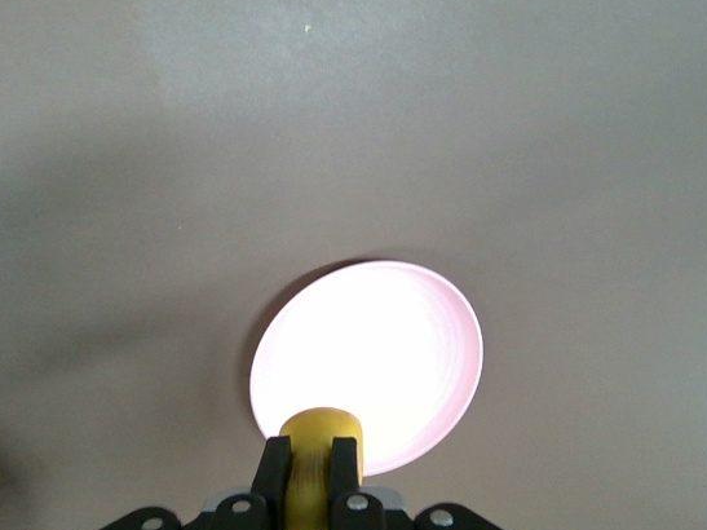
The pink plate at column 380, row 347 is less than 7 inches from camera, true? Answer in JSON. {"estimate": false}
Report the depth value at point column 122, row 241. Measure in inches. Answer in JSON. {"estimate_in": 13.5}
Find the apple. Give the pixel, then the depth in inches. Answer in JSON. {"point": null, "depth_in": null}
